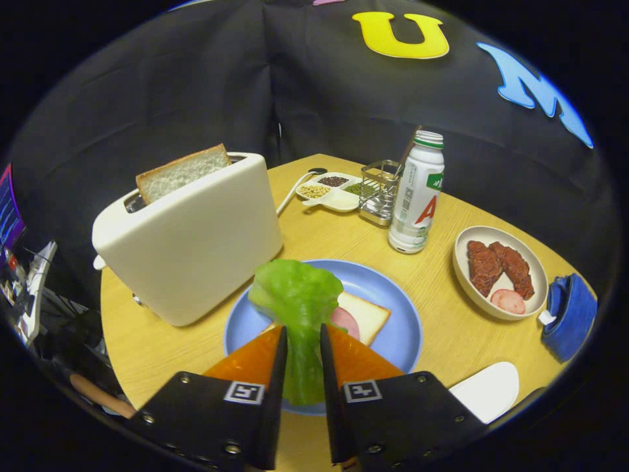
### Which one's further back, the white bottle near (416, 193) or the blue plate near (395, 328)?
the white bottle

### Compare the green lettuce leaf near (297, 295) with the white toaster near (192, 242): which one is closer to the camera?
the green lettuce leaf

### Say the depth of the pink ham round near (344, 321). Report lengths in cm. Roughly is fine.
around 18 centimeters

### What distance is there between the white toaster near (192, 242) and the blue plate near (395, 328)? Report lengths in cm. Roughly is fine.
around 24 centimeters

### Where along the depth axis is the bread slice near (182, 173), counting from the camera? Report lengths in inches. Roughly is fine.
around 8 inches

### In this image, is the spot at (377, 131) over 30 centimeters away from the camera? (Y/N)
Y

